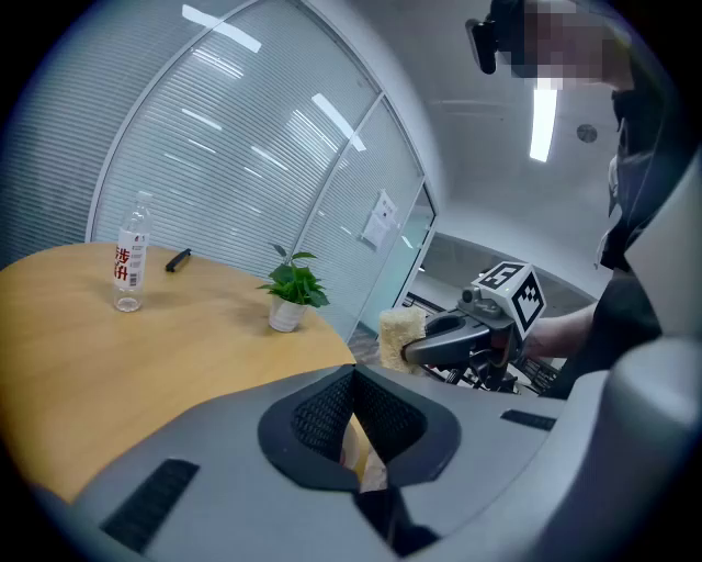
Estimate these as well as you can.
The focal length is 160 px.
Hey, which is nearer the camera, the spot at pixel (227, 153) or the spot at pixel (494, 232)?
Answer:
The spot at pixel (227, 153)
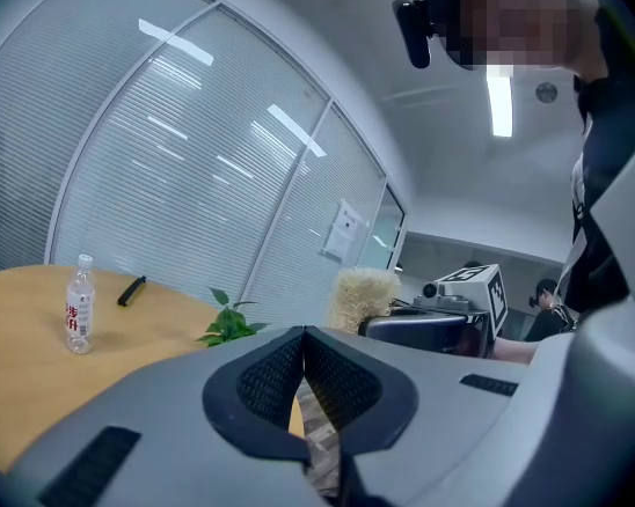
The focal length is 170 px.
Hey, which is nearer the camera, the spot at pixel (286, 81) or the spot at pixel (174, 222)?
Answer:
The spot at pixel (174, 222)
